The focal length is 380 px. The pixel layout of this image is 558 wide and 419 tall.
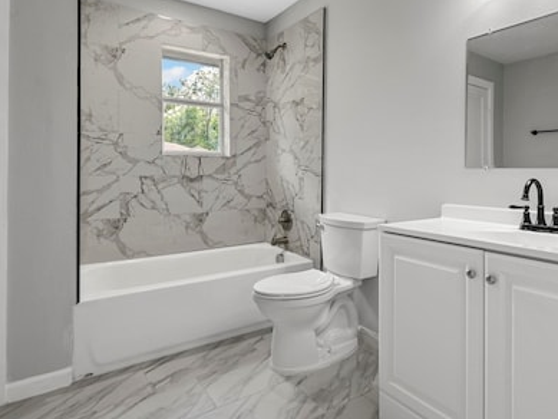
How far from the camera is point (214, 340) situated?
8.41 feet

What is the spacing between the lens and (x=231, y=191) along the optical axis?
11.4ft

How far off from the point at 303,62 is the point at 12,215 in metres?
2.17

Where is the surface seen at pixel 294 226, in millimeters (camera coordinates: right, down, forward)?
(146, 125, 3216)

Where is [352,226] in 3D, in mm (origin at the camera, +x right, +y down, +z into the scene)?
(458, 93, 2320)

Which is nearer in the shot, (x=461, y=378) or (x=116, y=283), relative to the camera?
(x=461, y=378)

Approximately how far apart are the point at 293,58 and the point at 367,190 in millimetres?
1394

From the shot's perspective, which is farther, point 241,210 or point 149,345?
point 241,210

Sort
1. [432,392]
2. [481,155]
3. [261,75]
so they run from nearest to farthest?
[432,392] < [481,155] < [261,75]

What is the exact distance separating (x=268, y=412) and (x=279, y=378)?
11.8 inches

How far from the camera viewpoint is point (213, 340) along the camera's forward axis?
2.56 m

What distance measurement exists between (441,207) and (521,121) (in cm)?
57

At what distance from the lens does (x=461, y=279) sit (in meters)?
1.32

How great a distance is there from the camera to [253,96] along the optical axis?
3.46m

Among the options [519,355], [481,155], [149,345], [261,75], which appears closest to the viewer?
[519,355]

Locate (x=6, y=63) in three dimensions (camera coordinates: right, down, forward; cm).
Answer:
(-128, -70, 184)

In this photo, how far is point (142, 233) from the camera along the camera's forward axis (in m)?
3.11

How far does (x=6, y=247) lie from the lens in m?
1.93

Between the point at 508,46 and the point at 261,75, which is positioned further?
the point at 261,75

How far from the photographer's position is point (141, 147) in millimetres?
3051

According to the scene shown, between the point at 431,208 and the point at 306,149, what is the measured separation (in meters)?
1.24

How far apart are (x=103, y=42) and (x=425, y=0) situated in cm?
230

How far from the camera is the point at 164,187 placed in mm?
3174
